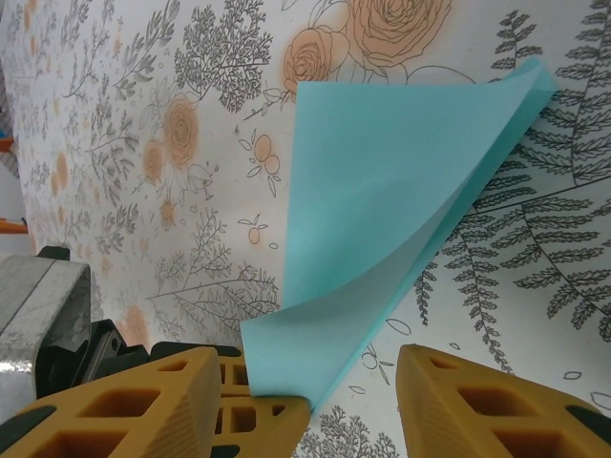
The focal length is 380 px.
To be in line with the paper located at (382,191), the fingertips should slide 1 inch to the right.
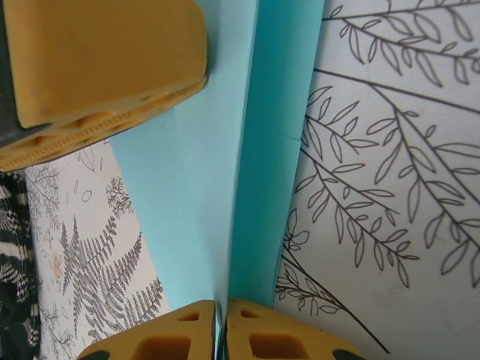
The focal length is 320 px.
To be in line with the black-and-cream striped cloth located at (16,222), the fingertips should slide 6 inches to the left.
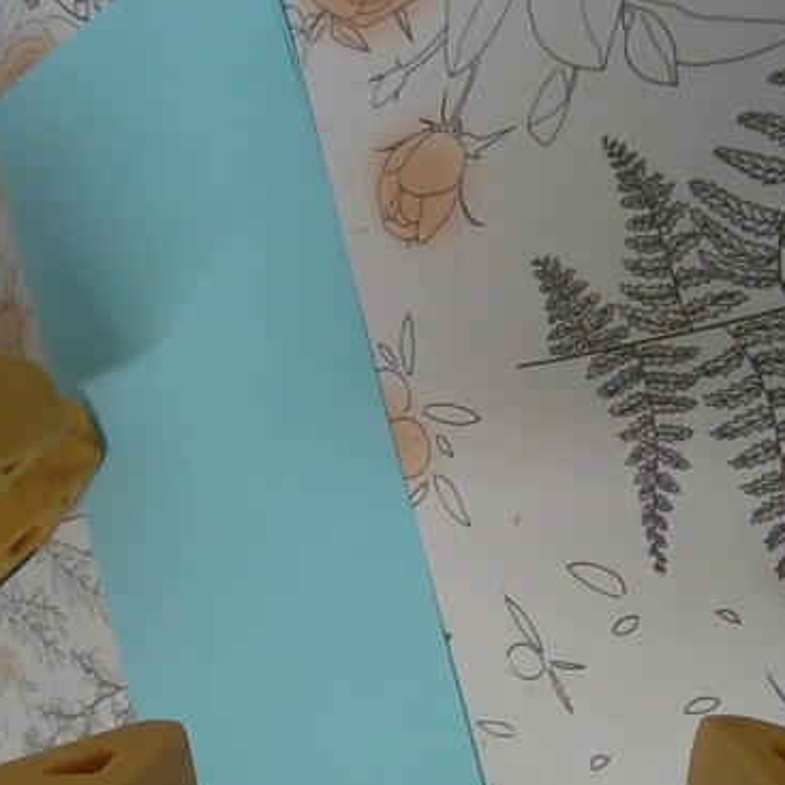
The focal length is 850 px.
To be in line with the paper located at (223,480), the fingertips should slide 2 inches to the left.
